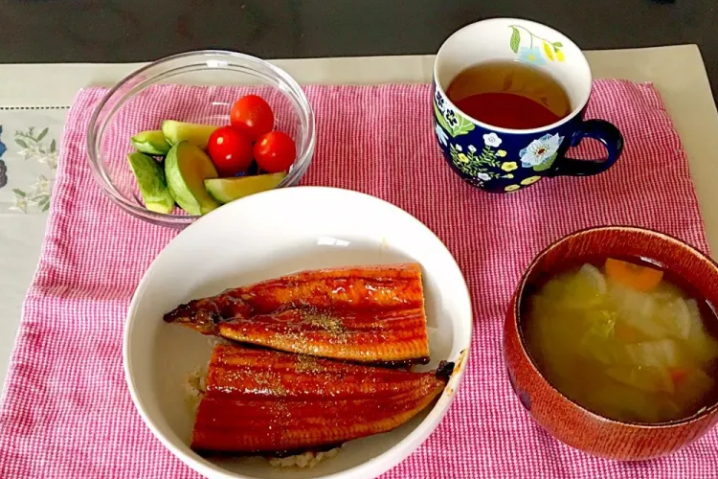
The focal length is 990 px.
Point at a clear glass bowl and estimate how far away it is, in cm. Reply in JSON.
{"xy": [190, 106], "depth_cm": 61.7}
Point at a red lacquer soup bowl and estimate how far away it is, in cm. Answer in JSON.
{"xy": [599, 425], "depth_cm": 43.2}
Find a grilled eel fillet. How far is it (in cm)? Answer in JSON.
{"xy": [324, 313], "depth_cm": 51.0}
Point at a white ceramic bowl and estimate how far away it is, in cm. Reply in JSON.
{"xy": [270, 256], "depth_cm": 53.8}
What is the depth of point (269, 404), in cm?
47.9
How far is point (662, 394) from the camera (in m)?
0.453
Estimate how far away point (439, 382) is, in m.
0.475
